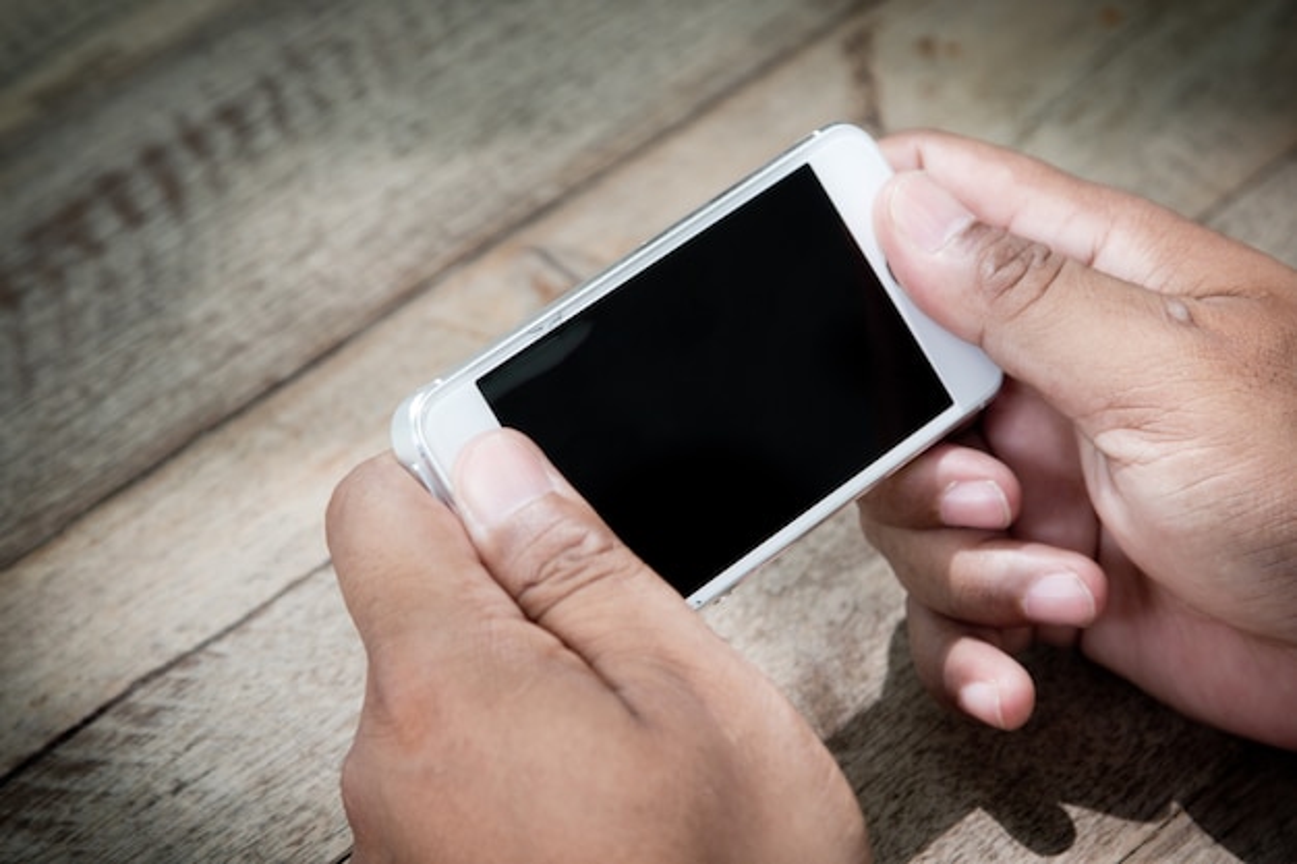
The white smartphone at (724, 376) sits 38.5 cm from the camera.
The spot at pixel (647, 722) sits 32.6 cm from the camera.
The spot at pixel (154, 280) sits 46.6 cm from the camera.
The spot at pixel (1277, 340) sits 37.5 cm from the camera.
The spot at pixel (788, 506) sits 38.7 cm from the camera.
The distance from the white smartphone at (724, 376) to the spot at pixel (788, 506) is 3.0 cm.
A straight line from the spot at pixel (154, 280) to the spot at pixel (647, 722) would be 20.6 cm long.
